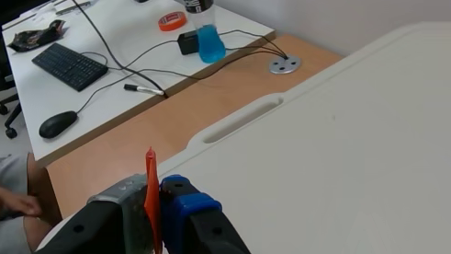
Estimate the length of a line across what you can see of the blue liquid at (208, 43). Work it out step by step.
Real size ≈ 8.8 cm
Edges: (201, 27), (216, 61)
Size in the image = √((216 - 201)² + (61 - 27)²) = 37 px
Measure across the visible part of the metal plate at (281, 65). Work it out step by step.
Real size ≈ 7.2 cm
Edges: (269, 68), (300, 60)
Size in the image = √((300 - 269)² + (68 - 60)²) = 32 px
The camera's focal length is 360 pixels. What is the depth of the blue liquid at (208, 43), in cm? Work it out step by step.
Distance = focal length · real size / size in the image = 360 · 8.8 / 37 = 85.6 cm
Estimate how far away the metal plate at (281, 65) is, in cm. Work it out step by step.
Distance = focal length · real size / size in the image = 360 · 7.2 / 32 = 81.0 cm
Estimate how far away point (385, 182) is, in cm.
30.0
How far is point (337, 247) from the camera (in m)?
0.275
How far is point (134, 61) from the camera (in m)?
1.036
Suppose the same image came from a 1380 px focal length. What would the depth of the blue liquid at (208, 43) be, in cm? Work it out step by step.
Distance = focal length · real size / size in the image = 1380 · 8.8 / 37 = 328.2 cm
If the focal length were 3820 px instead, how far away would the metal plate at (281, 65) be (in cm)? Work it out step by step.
Distance = focal length · real size / size in the image = 3820 · 7.2 / 32 = 859.5 cm
